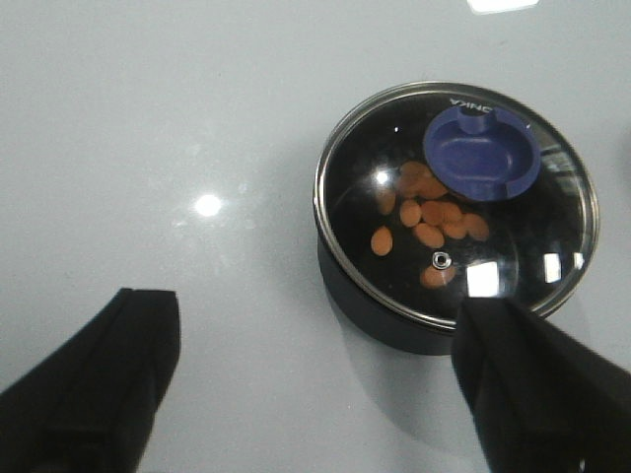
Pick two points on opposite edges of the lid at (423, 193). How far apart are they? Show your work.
Actual span: about 17.1 cm
Edge pixels: (322, 154), (589, 259)
Span in pixels = sqrt((589 - 322)^2 + (259 - 154)^2) = 287 px
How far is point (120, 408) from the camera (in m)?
0.073
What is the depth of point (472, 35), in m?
0.481
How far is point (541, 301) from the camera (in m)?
0.284
